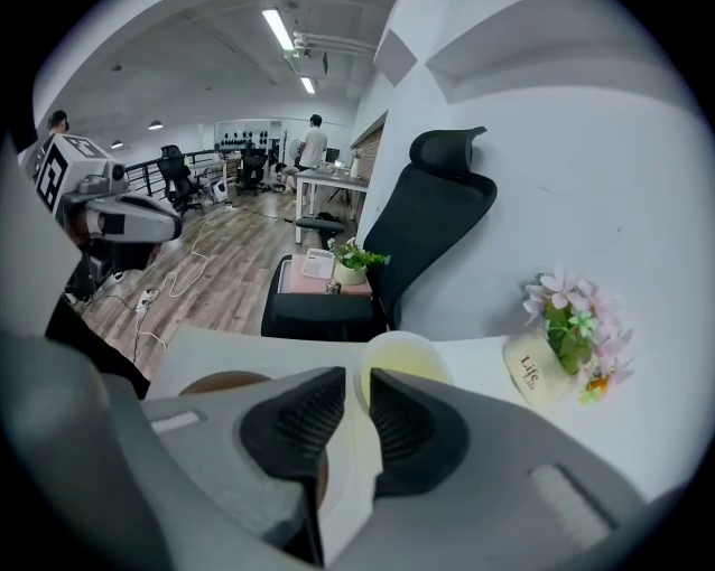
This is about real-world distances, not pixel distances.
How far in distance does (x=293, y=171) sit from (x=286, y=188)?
42.3 cm

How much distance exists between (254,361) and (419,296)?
636mm

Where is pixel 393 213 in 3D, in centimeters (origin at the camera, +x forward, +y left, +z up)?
(65.8, -15.0, 29.9)

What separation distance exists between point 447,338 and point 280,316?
0.50 metres

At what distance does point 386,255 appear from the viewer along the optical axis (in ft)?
2.10

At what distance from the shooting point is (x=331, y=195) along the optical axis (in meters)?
3.67

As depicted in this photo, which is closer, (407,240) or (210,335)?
(210,335)

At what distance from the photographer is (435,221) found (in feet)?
1.48

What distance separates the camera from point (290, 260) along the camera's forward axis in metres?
0.76

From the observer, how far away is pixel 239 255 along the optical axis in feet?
4.86

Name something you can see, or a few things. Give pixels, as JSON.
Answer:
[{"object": "vase", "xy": [535, 375]}]

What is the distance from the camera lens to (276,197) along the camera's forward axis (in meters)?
3.12

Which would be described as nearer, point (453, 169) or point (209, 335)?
point (209, 335)

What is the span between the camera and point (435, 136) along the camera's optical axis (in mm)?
451

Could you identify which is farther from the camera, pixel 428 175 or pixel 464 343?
pixel 428 175

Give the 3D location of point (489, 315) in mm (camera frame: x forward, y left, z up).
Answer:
(366, -337, -77)

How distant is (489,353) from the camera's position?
0.23 m

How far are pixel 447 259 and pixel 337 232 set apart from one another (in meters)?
0.54
